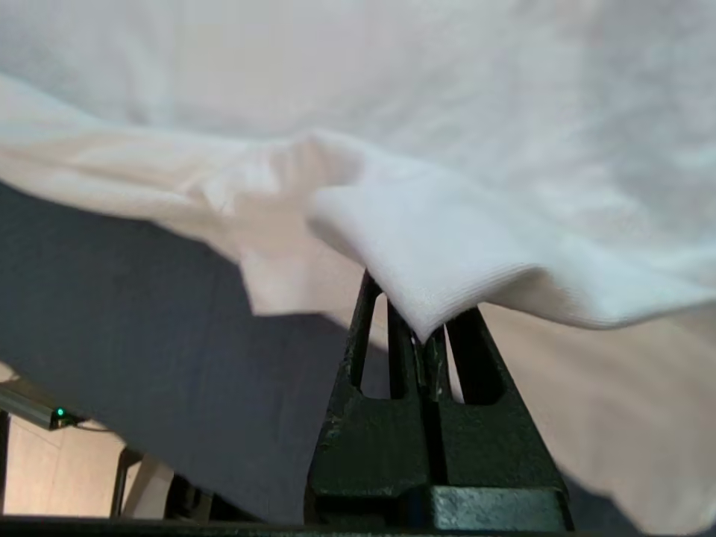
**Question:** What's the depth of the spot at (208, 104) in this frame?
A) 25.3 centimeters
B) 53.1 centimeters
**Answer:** A

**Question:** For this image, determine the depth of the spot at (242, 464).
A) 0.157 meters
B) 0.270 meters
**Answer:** B

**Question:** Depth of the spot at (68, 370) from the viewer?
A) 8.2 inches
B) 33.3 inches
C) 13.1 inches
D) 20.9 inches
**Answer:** C

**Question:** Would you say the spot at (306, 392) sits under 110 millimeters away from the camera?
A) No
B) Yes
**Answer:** A

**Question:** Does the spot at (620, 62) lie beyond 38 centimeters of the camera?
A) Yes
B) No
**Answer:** B

